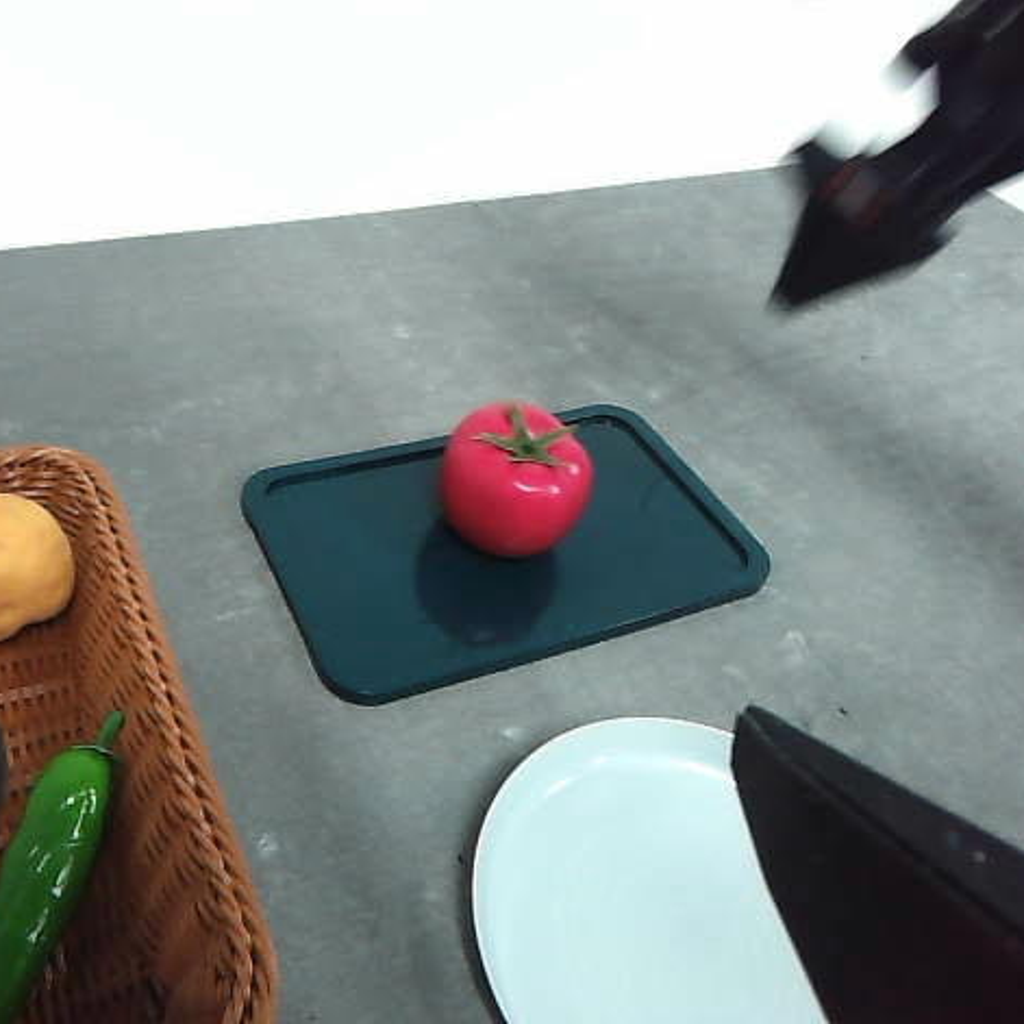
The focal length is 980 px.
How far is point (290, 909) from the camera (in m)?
0.384
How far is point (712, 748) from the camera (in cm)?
44.6
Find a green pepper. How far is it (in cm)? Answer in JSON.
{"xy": [42, 872], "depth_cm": 34.5}
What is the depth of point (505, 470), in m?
0.496
